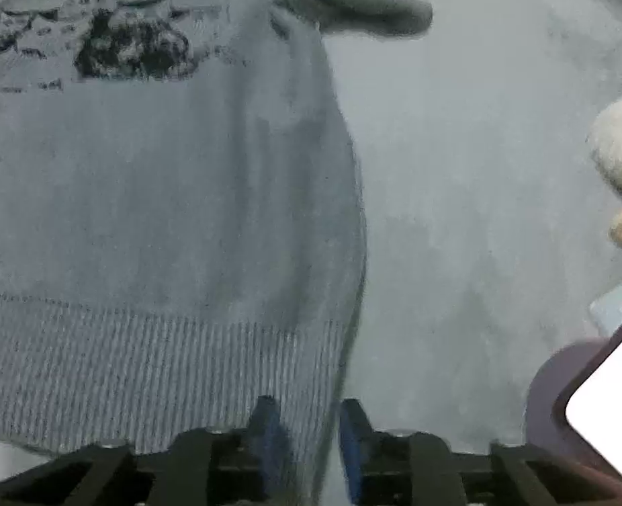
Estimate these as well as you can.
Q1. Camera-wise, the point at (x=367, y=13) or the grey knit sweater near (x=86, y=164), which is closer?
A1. the grey knit sweater near (x=86, y=164)

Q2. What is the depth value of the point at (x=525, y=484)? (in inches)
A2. 2.7 inches

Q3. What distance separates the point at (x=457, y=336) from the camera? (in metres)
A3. 0.198 metres

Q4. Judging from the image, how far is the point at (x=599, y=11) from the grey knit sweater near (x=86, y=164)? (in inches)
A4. 22.3 inches

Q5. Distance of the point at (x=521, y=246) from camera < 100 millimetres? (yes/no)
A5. no

